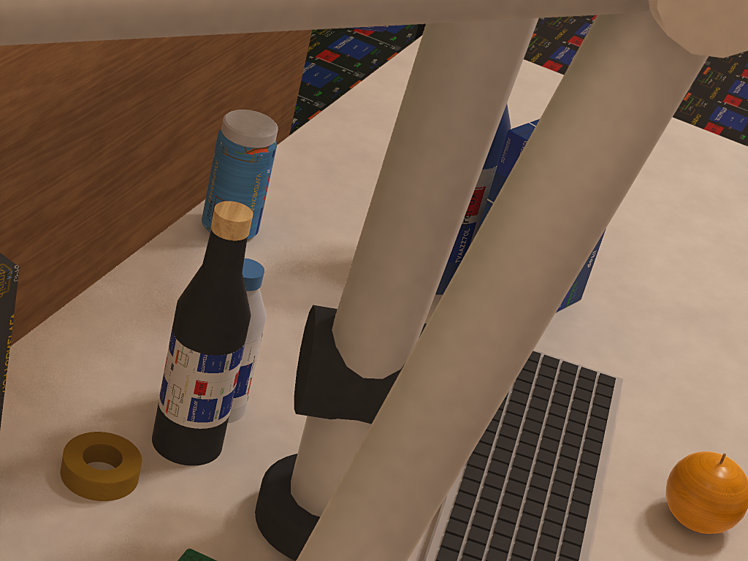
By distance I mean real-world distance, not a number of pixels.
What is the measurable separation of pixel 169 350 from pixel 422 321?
24.5 cm

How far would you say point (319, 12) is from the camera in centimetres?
65.7

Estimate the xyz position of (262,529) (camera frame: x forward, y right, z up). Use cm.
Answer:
(124.3, -8.8, -19.7)

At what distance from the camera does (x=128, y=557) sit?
1196 mm

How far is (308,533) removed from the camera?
3.983 feet

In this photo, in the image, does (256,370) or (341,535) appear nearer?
(341,535)

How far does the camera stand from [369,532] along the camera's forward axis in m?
0.842

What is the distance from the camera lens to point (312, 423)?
1.203 m

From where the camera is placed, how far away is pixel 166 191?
204.7cm

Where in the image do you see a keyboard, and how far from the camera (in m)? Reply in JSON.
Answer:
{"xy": [535, 470], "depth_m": 1.372}

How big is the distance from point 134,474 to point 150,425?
91 millimetres

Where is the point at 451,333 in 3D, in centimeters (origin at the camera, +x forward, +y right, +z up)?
(78.9, 3.9, -2.7)

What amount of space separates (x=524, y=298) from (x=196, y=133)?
4.410 ft

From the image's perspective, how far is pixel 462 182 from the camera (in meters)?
1.013

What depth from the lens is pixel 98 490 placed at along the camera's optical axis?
4.053ft

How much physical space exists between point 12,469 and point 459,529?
363 millimetres

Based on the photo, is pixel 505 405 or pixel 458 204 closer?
pixel 458 204

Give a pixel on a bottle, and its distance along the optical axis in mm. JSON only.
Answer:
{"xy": [206, 346], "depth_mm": 1236}

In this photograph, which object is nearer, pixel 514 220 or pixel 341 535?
pixel 514 220
